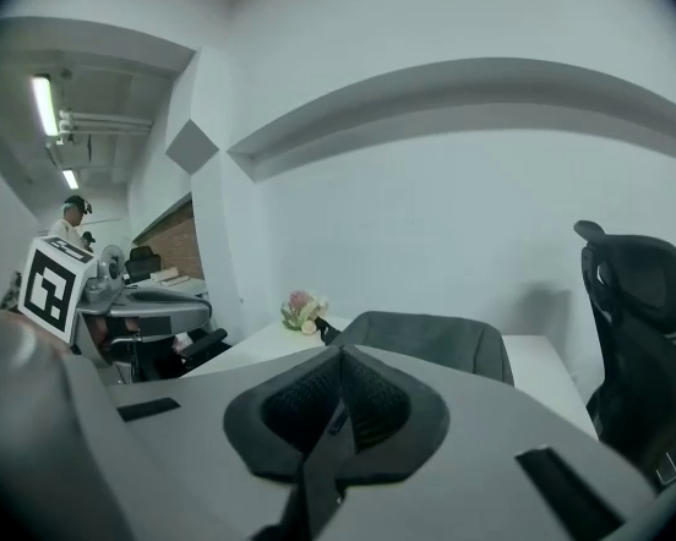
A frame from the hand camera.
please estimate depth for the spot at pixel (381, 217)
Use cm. 63.3
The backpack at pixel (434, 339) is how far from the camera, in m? 0.293
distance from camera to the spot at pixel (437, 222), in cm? 54.8
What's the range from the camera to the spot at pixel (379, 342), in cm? 34.6
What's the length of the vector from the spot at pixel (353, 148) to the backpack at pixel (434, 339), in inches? 26.2
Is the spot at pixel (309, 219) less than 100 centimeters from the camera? Yes
